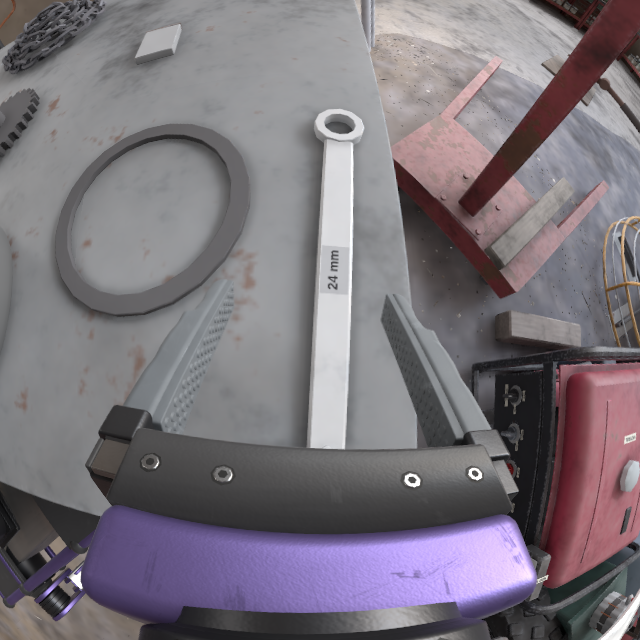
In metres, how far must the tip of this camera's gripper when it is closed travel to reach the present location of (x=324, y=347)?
0.041

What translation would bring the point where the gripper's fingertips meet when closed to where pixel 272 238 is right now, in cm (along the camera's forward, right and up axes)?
(5.0, -2.8, 4.8)

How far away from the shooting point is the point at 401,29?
1.421 m

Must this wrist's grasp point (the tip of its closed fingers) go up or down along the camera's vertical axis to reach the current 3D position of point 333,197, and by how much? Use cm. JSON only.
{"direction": "up", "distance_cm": 7.9}

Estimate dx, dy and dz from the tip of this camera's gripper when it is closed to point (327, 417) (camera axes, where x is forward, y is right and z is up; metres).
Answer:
(0.021, 0.010, -0.071)

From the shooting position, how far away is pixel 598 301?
44.74 inches

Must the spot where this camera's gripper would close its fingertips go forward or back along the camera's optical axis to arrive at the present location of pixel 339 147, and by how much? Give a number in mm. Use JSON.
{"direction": "forward", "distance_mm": 61}

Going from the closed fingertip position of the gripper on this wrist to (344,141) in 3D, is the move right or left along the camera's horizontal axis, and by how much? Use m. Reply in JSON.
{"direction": "right", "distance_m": 0.026}

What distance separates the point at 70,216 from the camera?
201 millimetres

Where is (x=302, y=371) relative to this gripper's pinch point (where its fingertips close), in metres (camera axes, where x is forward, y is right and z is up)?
(0.034, -0.006, -0.044)

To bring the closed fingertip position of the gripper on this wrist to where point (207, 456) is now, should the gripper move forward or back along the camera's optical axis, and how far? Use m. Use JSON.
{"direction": "back", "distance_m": 0.112}

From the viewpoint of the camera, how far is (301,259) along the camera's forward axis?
21.6 centimetres

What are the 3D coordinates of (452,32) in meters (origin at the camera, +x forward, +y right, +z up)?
(1.498, 0.988, 2.144)

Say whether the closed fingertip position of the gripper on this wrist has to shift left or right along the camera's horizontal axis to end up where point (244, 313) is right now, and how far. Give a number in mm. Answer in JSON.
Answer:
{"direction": "left", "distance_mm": 45}

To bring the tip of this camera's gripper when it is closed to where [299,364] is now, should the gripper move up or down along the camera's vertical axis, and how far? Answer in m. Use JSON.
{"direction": "down", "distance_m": 0.039}

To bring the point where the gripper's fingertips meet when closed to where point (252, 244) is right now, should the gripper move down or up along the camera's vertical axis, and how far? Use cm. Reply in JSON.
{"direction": "up", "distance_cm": 4.3}

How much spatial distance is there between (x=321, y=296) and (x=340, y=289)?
0.044 feet

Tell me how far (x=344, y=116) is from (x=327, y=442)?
261mm

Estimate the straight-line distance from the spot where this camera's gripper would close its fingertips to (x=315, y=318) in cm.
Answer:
3.5
